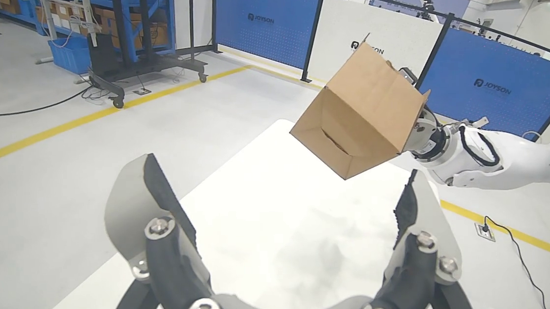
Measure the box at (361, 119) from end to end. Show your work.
True size ≈ 10.8 cm
Edges: (327, 164), (398, 73)
Size in pixels = √((398 − 327)² + (164 − 73)²) = 115 px
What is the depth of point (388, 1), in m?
2.60
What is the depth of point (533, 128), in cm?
252.4
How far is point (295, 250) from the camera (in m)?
0.46
